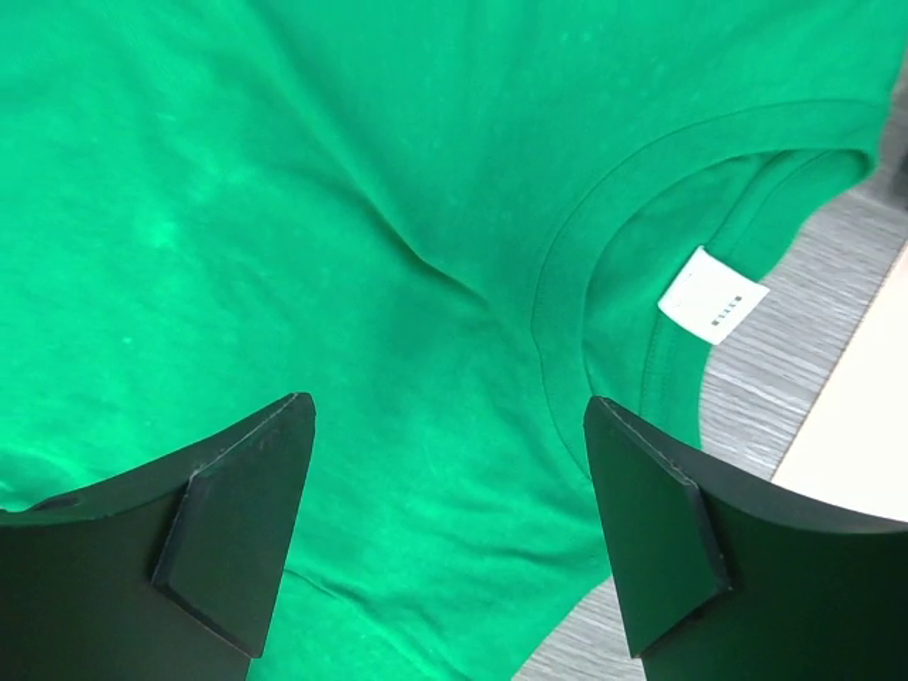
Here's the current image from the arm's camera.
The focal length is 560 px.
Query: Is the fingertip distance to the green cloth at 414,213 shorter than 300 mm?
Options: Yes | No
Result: Yes
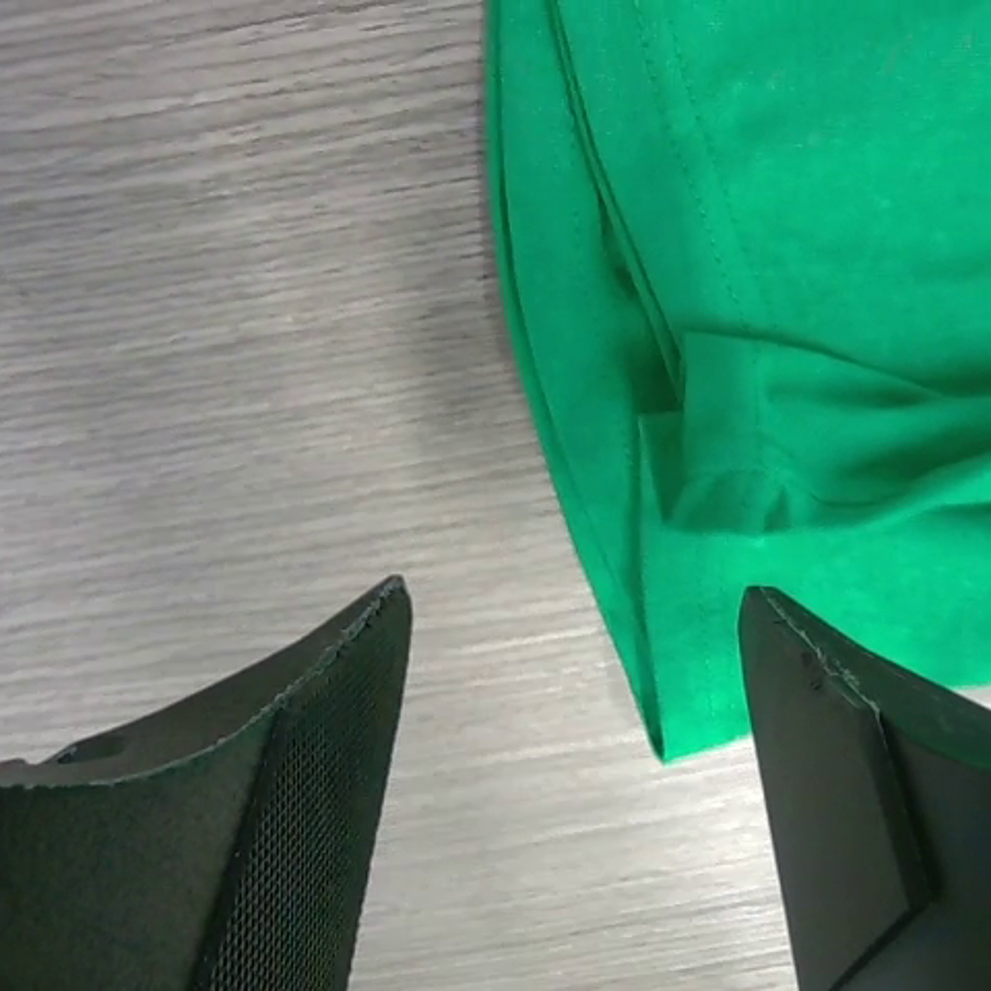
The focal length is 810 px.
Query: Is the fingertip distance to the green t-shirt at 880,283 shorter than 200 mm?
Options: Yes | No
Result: Yes
